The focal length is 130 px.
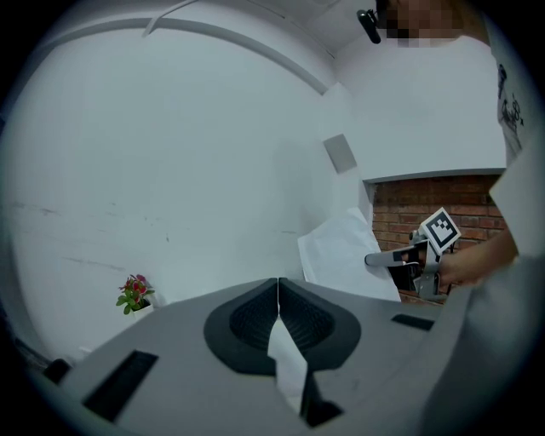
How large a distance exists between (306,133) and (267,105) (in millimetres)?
262

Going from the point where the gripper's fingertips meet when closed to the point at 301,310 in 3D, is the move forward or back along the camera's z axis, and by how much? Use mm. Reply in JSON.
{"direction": "back", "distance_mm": 35}

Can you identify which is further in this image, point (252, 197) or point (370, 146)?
point (370, 146)

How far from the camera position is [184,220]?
14.51 inches

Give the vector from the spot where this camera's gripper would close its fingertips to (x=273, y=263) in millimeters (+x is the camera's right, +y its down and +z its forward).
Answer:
(-12, 154, 437)

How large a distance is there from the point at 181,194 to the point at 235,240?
245 mm

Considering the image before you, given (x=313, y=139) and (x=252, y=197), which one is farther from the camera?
(x=313, y=139)

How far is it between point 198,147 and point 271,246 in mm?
475

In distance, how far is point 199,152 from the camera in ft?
1.260

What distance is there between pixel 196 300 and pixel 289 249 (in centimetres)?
54.9

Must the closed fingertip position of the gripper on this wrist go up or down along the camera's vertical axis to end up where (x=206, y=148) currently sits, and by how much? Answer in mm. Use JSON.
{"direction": "up", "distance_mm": 297}

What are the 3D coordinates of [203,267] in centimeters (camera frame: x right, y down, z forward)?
(-24.8, 17.9, 39.9)

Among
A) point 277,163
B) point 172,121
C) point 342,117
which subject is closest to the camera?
point 172,121

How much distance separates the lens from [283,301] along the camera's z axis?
0.096 metres

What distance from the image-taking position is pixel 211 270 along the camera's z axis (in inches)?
16.24

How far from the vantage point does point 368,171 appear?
2.169 ft

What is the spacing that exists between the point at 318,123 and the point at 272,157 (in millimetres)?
501

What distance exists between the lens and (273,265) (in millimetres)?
547

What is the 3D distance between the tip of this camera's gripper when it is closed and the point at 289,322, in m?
0.040

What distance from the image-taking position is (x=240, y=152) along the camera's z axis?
46.3 cm

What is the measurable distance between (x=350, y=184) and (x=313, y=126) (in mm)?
428

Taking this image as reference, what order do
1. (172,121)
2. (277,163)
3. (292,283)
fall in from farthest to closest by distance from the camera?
(277,163), (172,121), (292,283)

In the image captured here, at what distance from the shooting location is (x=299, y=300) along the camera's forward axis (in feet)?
0.257

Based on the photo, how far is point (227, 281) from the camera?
1.449 ft

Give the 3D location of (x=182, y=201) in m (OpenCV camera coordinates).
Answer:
(-0.300, -0.050, 0.365)

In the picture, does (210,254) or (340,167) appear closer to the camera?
(210,254)

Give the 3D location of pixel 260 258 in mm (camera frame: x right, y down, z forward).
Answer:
(-60, 172, 512)
